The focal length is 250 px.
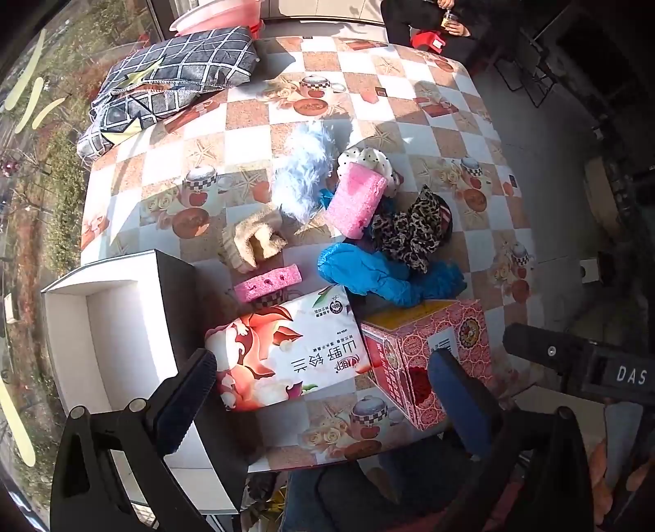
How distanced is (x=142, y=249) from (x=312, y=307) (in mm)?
247

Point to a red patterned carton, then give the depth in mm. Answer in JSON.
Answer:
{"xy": [426, 348], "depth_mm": 154}

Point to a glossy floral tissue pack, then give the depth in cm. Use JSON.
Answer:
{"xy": [287, 348], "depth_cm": 22.6}

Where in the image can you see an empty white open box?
(102,327)

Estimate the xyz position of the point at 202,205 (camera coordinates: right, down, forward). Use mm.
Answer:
(-155, -96, 292)

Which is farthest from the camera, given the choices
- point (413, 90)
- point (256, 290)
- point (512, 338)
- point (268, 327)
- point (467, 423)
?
point (413, 90)

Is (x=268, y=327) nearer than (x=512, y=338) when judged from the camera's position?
No

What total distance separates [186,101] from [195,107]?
0.113ft

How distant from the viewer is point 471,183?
34.5cm

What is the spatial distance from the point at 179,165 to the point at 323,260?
252 mm

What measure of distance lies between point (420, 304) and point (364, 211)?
10.4cm

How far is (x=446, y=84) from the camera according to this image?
36.1 cm

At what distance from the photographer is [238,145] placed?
0.303 meters

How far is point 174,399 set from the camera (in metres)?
0.070

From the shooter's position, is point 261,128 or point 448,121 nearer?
point 261,128

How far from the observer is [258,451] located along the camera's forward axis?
0.271 metres

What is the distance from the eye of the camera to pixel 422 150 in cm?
33.8

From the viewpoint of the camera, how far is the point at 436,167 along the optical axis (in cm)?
33.8

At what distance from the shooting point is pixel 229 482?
7.36 inches

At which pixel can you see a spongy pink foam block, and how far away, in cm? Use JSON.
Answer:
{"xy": [356, 201], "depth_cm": 23.2}

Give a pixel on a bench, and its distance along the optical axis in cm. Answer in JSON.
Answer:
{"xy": [430, 135], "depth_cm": 34.2}

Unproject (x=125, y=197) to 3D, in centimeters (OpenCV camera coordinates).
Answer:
(-29.3, -12.3, 27.5)
